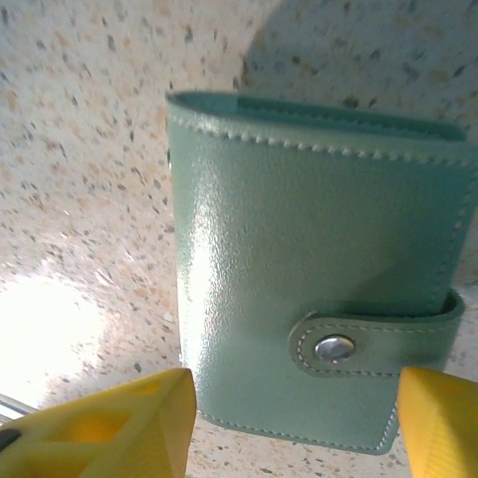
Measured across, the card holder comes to 73 mm.
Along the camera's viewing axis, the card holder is 84 mm out.
